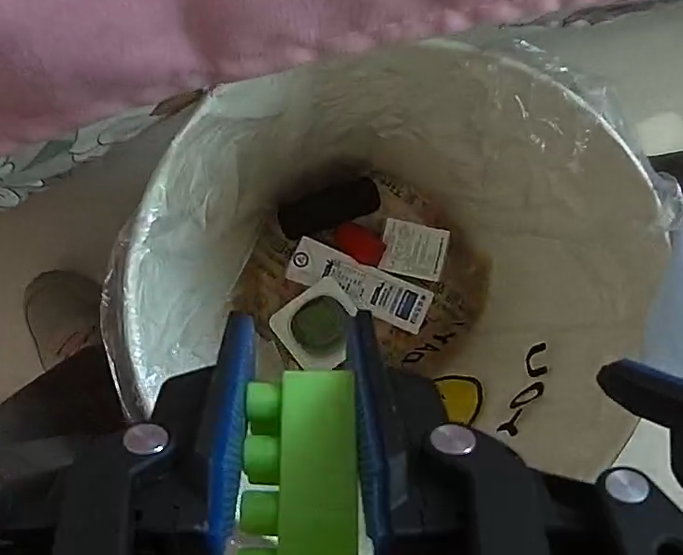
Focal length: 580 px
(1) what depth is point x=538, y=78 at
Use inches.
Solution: 9.0
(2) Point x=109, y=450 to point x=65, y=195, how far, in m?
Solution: 0.478
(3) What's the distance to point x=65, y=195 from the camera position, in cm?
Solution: 48.8
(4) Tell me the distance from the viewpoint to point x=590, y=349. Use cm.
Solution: 30.0
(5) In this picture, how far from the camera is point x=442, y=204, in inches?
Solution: 19.0
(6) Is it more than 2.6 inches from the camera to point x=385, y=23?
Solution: yes
